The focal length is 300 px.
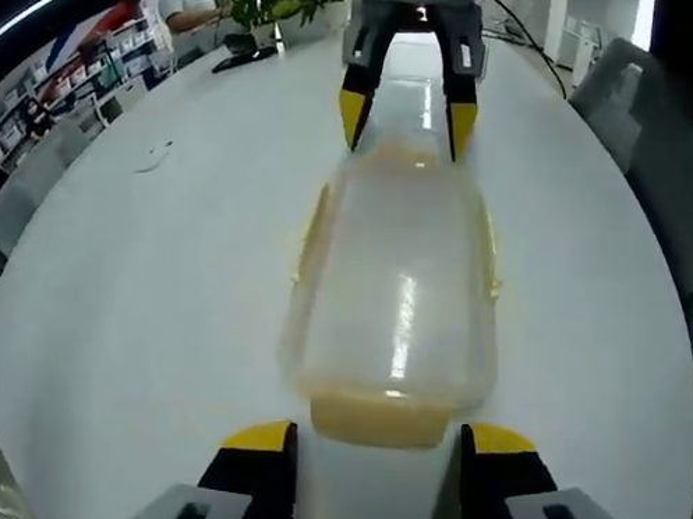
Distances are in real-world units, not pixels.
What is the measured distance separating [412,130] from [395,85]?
13.8 centimetres

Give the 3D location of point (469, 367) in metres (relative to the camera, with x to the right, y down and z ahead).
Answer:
(0.061, 0.053, 0.131)

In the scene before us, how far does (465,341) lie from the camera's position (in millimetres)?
140

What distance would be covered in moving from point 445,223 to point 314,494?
6.95 inches

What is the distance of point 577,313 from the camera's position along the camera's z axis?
136 millimetres

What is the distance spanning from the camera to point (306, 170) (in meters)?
0.242

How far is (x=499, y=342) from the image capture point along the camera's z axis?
0.136 meters

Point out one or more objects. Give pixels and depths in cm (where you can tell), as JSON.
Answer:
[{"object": "clear plastic food container", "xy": [396, 293]}, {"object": "broad white table", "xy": [148, 321], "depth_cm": 17.5}, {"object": "yellow latch", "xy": [374, 416], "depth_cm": 11.6}]

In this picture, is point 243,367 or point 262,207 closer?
point 243,367

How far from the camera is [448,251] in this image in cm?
17.4

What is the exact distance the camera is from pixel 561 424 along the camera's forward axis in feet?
0.335

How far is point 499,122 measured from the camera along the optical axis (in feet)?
0.892

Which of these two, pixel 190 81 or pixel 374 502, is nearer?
pixel 374 502

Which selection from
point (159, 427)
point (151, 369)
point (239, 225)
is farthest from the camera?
point (239, 225)

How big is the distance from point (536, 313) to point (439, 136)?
18.9 cm

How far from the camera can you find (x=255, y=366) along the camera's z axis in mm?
147

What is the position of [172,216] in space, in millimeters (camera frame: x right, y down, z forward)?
(-163, -43, 240)

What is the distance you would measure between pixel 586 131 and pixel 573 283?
11.02 inches
